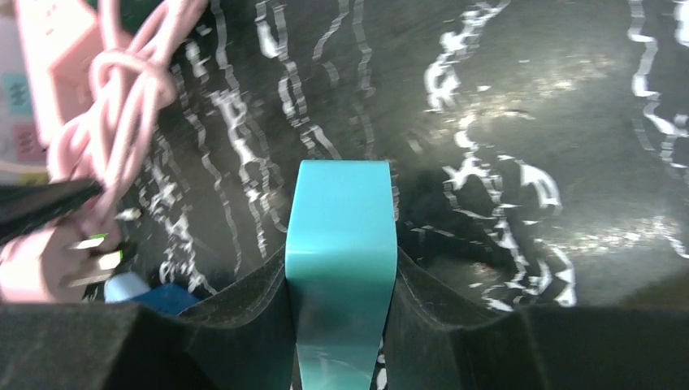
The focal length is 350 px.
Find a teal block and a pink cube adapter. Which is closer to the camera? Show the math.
Teal block: at (340, 248), depth ≈ 10.1 cm
Pink cube adapter: at (101, 84), depth ≈ 19.0 cm
Depths: 10.1 < 19.0
Closer: teal block
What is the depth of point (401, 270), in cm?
10.2
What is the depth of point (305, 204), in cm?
11.1
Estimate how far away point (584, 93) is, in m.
0.17
